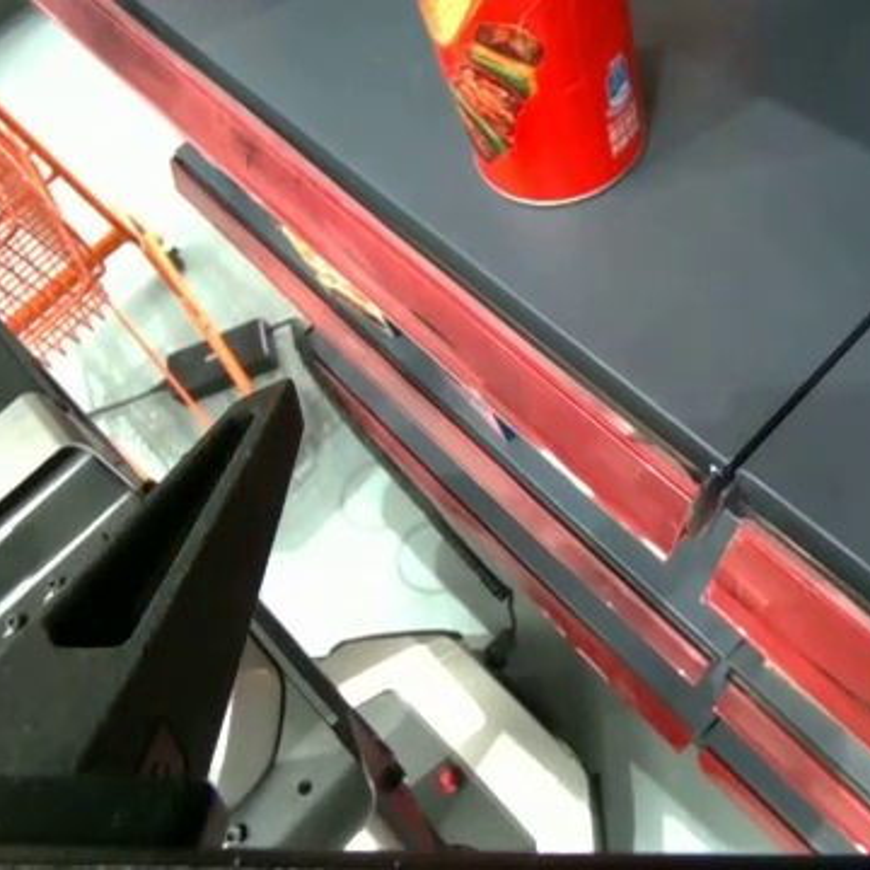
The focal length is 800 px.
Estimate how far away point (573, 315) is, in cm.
27.0
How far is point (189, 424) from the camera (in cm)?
152.7
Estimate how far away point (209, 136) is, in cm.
38.6
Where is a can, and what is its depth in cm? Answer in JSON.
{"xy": [537, 56], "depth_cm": 22.7}
